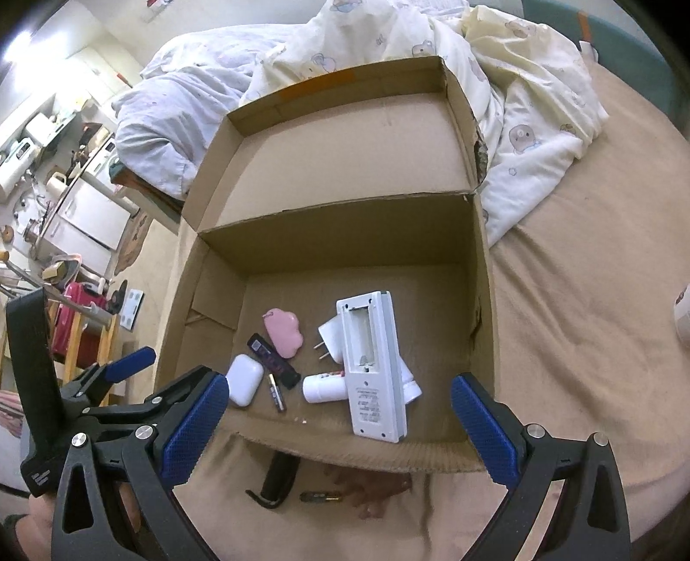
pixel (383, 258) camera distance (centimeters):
27.5
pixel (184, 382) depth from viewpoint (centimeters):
13.6
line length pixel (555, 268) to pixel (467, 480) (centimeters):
22.0
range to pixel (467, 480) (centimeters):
16.4
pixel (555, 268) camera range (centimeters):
21.2
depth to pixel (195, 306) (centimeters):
26.2
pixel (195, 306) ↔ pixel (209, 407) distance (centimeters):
21.4
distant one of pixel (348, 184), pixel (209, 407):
pixel (348, 184)
